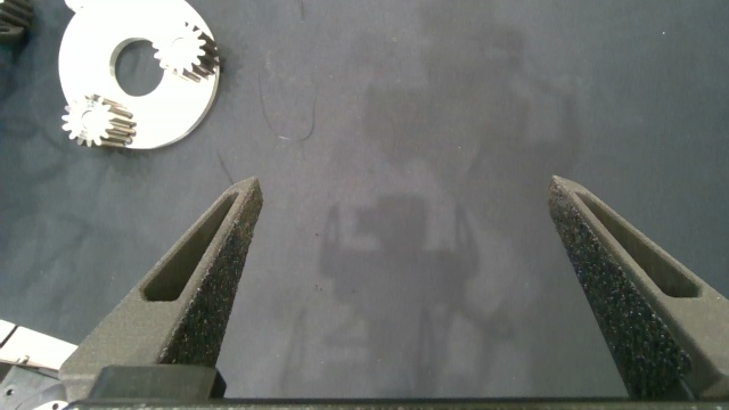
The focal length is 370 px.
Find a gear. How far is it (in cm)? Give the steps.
Pixel: (99, 124)
Edge pixels: (97, 145), (99, 96)
Size in the image = √((99 − 97)² + (145 − 96)²) = 49 px
Physical size ≈ 3.9 cm
Distance from the camera = focal length × physical size ÷ size in the image = 370 × 3.9 ÷ 49 = 29.4 cm
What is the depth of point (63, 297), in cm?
33.2
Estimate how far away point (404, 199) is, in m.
0.313
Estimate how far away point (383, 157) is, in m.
0.313
